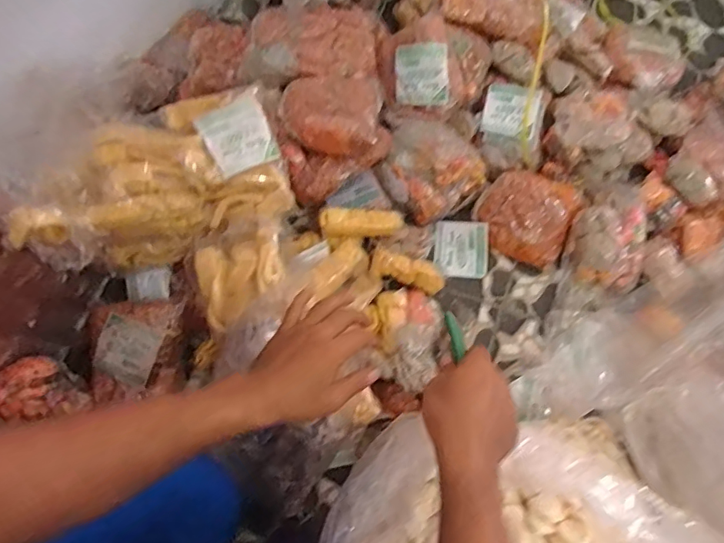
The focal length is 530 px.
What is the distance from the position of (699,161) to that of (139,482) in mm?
948

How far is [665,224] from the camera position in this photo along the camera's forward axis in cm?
87.2

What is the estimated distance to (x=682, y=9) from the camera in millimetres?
1053

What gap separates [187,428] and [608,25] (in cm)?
107.2

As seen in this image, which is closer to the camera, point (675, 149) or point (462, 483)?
point (462, 483)

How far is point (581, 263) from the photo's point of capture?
0.848 m

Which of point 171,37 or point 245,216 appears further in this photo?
point 171,37

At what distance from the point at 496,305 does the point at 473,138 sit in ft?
0.986

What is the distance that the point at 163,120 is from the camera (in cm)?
75.9

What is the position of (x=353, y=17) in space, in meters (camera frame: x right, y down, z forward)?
(-0.013, -0.438, 0.913)

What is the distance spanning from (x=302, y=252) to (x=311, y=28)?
0.384m

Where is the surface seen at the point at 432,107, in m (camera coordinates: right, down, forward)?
(0.121, -0.279, 0.887)

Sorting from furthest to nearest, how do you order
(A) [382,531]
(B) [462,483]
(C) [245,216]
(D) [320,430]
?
1. (C) [245,216]
2. (D) [320,430]
3. (A) [382,531]
4. (B) [462,483]

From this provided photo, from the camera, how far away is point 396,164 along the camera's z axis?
890mm

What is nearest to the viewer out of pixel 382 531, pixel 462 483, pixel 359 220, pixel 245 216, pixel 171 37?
pixel 462 483

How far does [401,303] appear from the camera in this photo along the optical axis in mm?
854

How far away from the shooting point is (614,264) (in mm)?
816

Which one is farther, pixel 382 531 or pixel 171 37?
pixel 171 37

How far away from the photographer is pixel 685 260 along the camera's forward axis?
0.830 meters

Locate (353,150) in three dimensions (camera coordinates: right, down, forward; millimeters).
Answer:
(-12, -194, 848)

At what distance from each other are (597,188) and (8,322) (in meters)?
0.925

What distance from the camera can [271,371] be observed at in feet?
1.660

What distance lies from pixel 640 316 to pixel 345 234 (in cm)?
50.7
